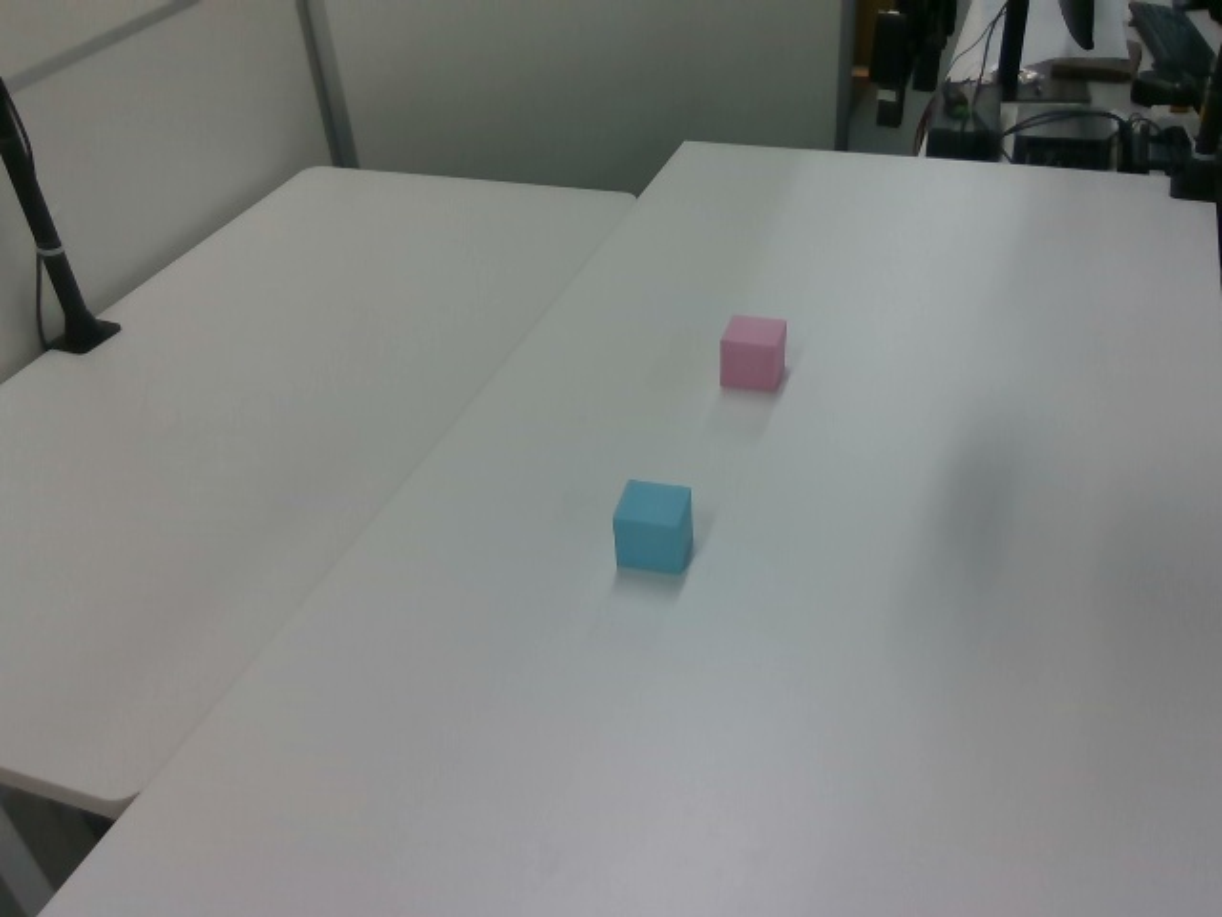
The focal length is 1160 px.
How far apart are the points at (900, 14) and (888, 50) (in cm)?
3.0
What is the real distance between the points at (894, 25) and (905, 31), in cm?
1.1
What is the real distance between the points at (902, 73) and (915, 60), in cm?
1.6
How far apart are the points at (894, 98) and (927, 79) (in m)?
0.102
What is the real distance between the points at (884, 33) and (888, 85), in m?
0.042
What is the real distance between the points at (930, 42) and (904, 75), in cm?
9.8
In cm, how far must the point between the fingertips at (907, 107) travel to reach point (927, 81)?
4.5
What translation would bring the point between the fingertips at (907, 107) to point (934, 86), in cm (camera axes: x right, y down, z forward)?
3.0, -2.6, 2.1
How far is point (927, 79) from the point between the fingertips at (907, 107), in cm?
4.5
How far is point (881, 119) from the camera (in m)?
1.034
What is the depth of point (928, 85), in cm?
109.7
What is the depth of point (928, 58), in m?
1.083
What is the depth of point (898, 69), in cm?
98.4
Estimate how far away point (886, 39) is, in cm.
97.8
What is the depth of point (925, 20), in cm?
100.0
